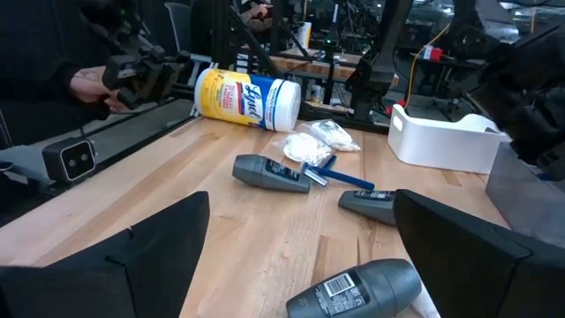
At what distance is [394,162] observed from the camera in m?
0.545

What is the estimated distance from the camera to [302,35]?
2.297 m

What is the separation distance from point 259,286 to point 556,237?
0.337 m

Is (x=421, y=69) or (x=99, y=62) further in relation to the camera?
(x=421, y=69)

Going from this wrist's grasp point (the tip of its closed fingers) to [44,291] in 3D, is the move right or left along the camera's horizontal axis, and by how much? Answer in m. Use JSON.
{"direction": "left", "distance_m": 0.043}

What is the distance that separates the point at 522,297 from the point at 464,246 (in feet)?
0.052

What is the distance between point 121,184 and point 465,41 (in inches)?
19.92

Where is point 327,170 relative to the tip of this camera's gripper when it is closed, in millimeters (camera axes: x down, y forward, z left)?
(4, 344, -65)

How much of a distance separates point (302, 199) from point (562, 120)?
12.91 inches

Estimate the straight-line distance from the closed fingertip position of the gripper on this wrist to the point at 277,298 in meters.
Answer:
0.182

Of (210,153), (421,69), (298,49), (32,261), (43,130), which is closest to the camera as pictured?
(32,261)

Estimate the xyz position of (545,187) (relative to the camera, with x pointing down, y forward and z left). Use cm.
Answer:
(3.6, 33.0, -30.8)

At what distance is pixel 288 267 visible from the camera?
0.947ft

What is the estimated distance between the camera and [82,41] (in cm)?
234.9

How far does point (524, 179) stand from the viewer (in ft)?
1.203

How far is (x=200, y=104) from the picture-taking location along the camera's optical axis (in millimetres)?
615

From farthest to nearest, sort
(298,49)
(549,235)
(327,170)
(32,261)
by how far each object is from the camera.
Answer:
1. (298,49)
2. (327,170)
3. (549,235)
4. (32,261)

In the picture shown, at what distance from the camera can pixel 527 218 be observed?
1.164 feet

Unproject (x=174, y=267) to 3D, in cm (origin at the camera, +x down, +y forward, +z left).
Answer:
(3.0, 7.8, 2.9)

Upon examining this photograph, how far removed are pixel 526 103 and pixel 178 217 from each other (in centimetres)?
43.7

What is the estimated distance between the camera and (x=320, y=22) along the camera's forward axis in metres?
2.375

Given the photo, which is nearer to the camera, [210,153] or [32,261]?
[32,261]

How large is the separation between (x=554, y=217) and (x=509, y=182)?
0.088 meters

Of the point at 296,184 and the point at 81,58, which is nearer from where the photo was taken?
the point at 296,184

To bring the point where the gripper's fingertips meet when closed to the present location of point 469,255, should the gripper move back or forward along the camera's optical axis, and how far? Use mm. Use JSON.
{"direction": "back", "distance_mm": 37}

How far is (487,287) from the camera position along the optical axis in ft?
0.218

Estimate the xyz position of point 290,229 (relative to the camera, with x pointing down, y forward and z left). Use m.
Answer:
(0.086, 0.341, -0.012)
